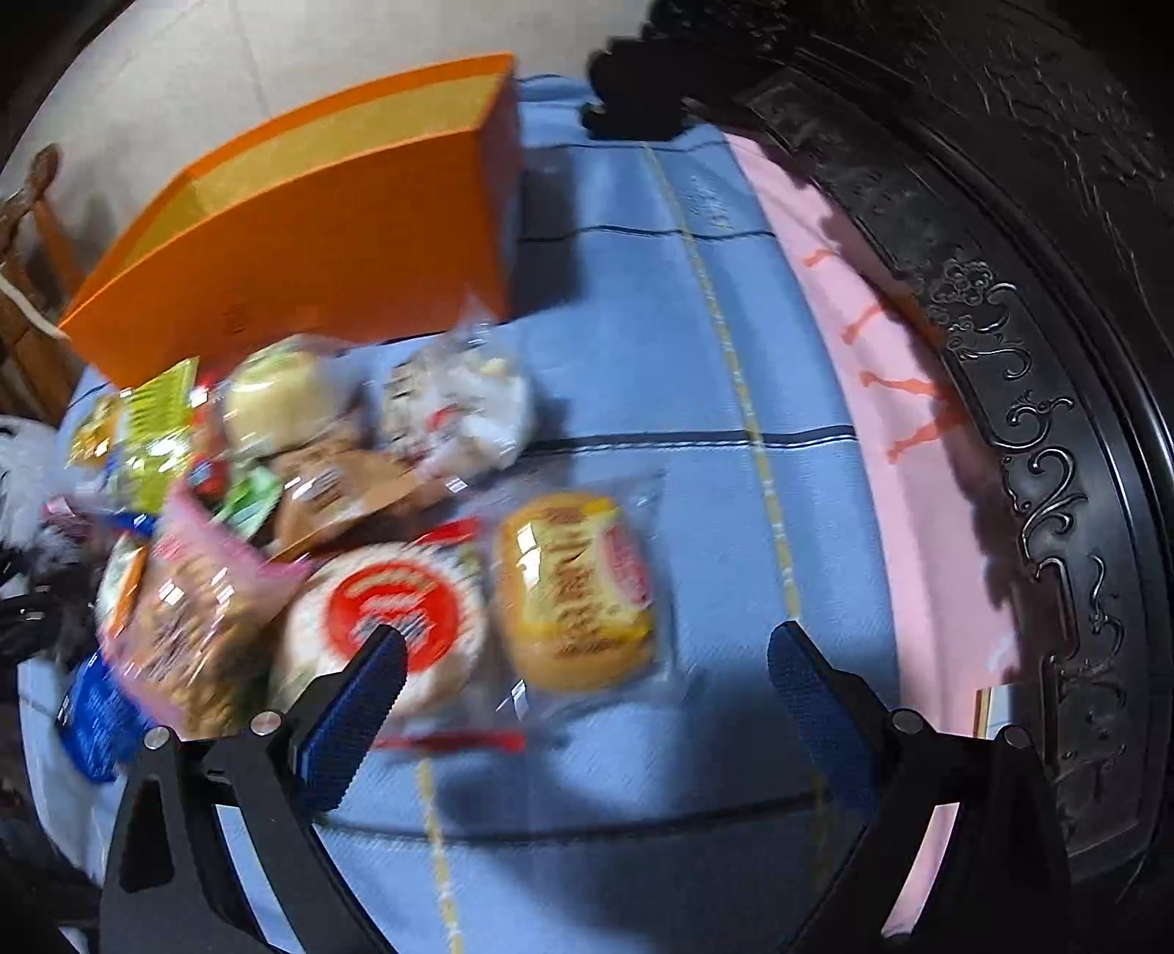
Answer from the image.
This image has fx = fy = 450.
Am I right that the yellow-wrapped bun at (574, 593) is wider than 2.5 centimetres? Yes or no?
Yes.
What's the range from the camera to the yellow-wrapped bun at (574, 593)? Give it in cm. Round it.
14
